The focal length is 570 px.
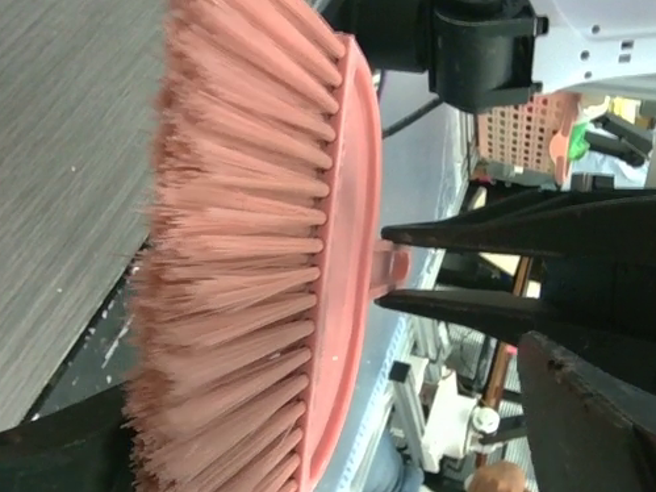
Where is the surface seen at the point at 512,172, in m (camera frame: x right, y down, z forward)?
(0.326, -0.129, 0.977)

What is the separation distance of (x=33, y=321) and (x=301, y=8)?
21.0cm

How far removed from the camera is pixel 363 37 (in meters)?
0.443

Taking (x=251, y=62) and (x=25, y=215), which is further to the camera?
(x=25, y=215)

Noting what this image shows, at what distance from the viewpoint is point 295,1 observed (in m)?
0.089

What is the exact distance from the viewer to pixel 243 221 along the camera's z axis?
8.2cm

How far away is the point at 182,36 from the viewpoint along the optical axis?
0.228ft

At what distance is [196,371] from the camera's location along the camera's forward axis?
3.00 inches

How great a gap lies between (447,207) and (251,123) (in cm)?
90.8

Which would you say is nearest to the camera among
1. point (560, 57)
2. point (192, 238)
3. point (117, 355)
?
point (192, 238)

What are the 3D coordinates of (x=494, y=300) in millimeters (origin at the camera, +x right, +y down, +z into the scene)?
(65, 21, 214)

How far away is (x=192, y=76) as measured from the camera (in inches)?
2.78

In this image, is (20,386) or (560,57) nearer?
(20,386)

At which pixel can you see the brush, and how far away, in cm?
(255, 247), 8.5 cm

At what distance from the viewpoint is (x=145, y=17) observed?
10.85 inches

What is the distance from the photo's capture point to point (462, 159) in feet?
3.257

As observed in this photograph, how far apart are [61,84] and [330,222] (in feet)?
0.589

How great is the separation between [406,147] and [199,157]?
0.631 m
